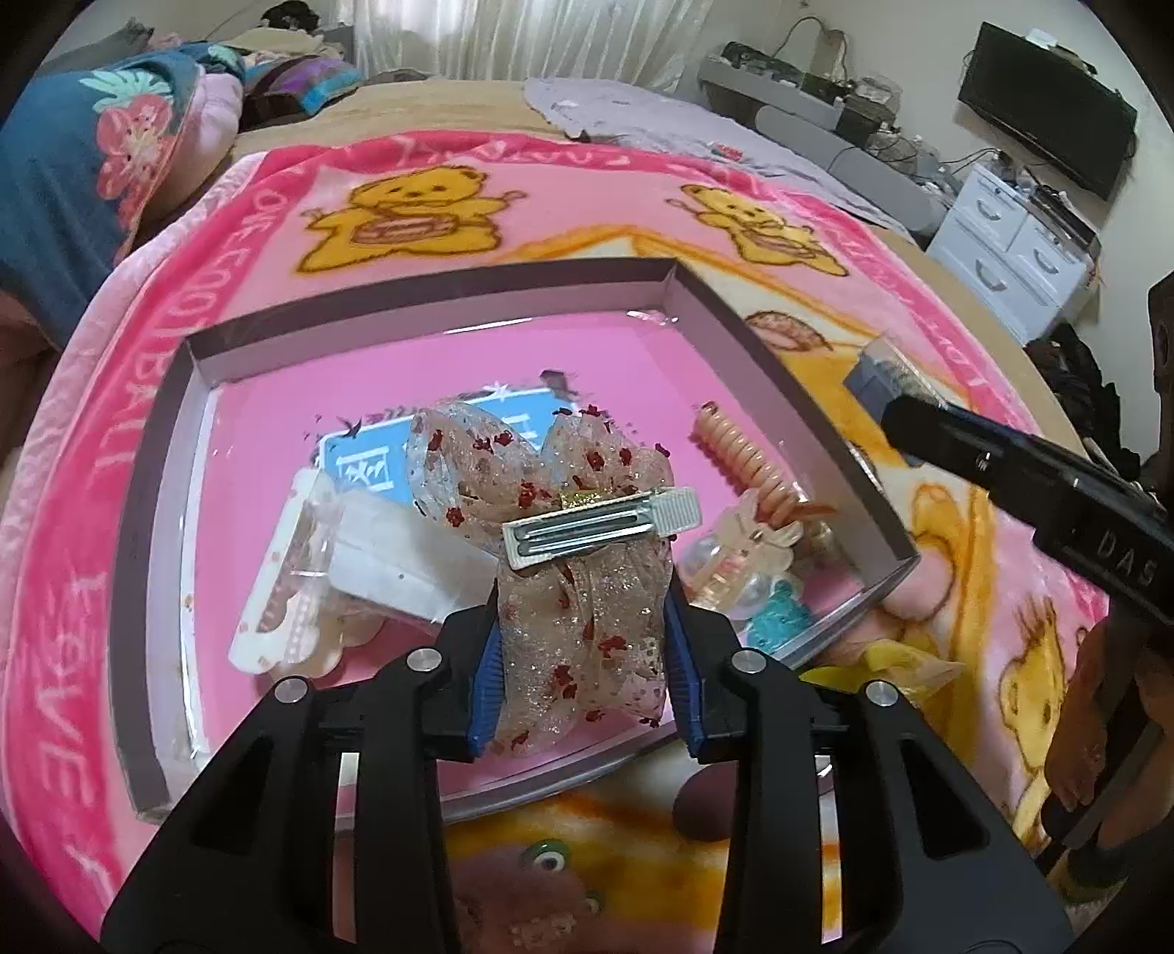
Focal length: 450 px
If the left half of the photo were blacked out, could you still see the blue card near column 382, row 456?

no

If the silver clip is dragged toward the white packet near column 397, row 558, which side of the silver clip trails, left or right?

right

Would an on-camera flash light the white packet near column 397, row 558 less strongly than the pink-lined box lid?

no

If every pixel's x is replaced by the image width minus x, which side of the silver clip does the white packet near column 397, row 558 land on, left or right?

right

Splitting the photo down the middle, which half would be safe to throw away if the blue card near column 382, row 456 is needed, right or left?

right

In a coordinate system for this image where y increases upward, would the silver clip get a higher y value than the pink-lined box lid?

no

